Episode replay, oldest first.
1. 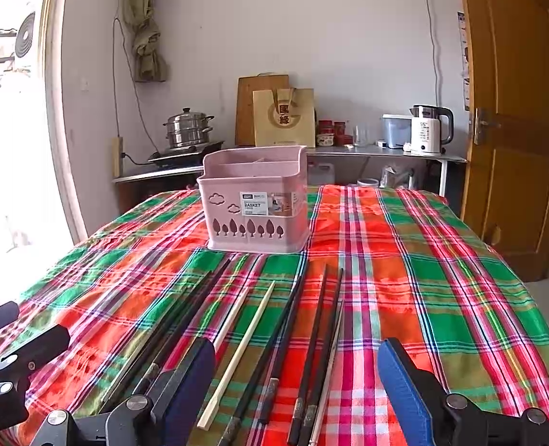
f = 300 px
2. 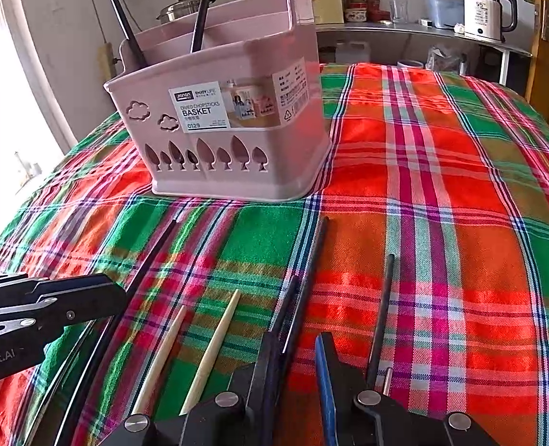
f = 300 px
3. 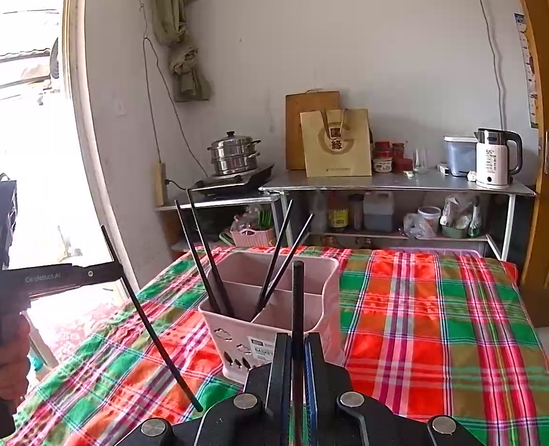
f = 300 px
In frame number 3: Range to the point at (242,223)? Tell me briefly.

Roughly 1.476 metres.

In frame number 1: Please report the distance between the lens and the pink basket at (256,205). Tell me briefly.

0.403 metres.

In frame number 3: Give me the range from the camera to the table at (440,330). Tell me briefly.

0.355 metres from the camera.

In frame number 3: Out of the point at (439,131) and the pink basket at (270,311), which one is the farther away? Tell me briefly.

Probably the point at (439,131).

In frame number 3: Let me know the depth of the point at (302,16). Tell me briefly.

I'd say 1.399 metres.

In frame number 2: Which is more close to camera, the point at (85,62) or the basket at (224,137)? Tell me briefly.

That's the basket at (224,137).

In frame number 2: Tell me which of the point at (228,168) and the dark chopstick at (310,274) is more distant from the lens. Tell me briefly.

The point at (228,168) is further away.

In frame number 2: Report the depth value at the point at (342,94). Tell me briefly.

Close to 0.339 metres.

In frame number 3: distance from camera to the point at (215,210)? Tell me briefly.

Close to 1.643 metres.

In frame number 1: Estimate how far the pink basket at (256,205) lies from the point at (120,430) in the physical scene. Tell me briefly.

~0.357 metres

